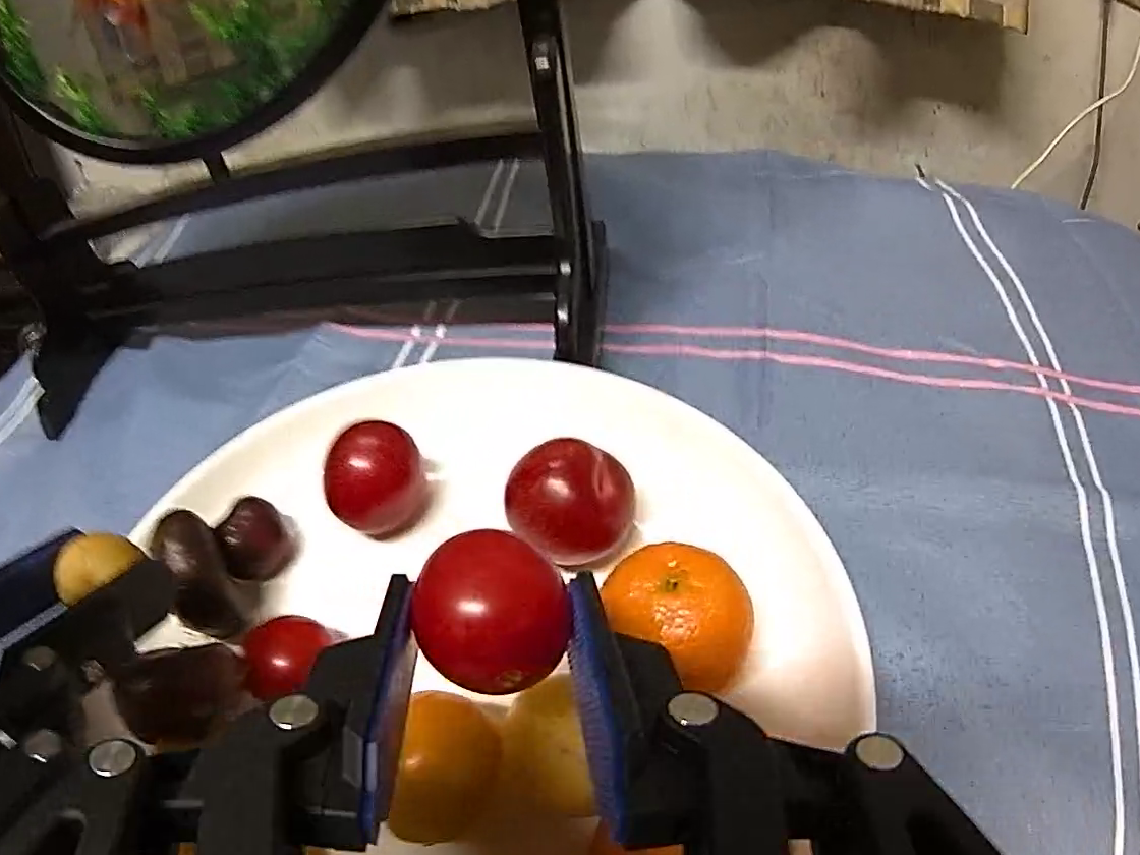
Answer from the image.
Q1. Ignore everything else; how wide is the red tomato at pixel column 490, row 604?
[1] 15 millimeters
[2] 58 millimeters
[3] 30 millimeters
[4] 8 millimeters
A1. 3

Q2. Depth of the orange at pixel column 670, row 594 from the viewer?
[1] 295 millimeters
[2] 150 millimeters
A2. 2

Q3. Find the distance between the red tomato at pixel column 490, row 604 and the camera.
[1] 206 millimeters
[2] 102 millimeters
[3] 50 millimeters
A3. 2

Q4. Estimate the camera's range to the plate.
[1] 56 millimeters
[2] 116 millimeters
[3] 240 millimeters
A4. 3

